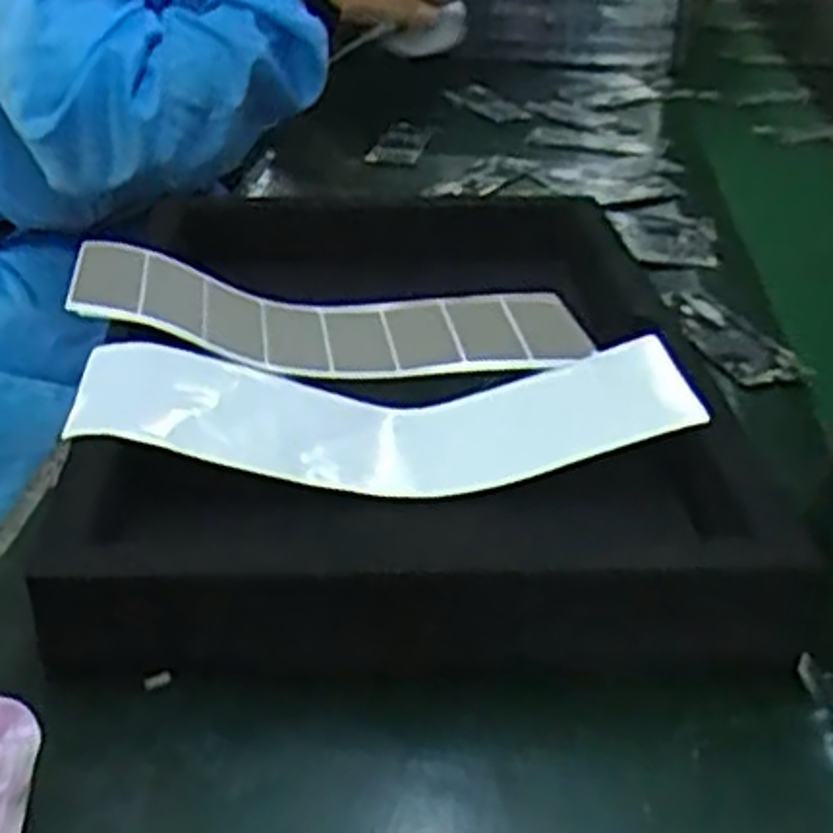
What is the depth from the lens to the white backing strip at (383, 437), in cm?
54.0
